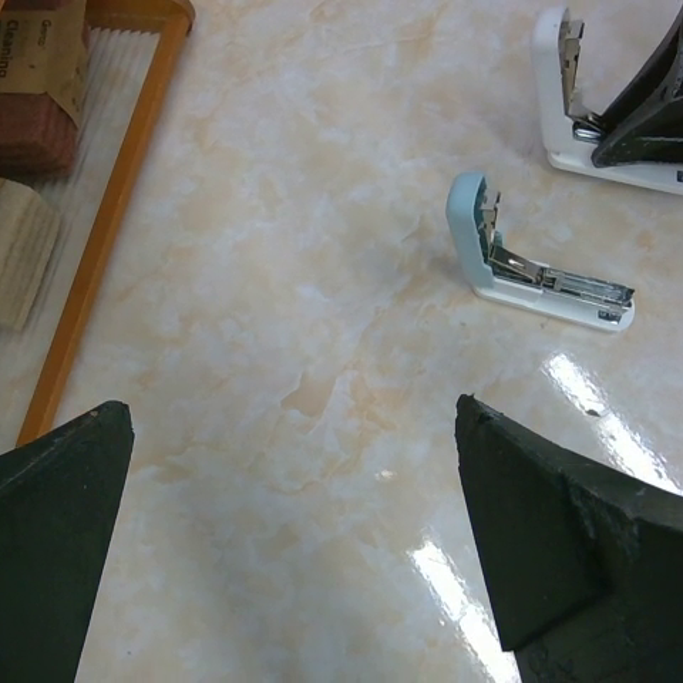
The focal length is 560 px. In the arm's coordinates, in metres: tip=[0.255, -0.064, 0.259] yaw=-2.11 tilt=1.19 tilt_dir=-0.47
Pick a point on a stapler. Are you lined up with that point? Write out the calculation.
Stapler: pixel (501, 276)
Going straight down, the gripper lands at: (352, 481)
Error right in the picture ~ 0.104 m
Error up in the picture ~ 0.128 m
Picture right, in the arm's axes = (cos(yaw), sin(yaw)) = (cos(-2.11), sin(-2.11)) = (-0.513, -0.858)
Picture up, in the arm's axes = (-sin(yaw), cos(yaw)) = (0.858, -0.513)
Move = error right * picture right + error up * picture up = 0.104 * (-0.513, -0.858) + 0.128 * (0.858, -0.513) = (0.056, -0.155) m
Target = tip + move = (0.255, -0.064) + (0.056, -0.155) = (0.311, -0.219) m
Distance to move = sqrt(0.056**2 + (-0.155)**2) = 0.165 m
Lined up (within 0.02 m)? 0.165 >= 0.02, so no
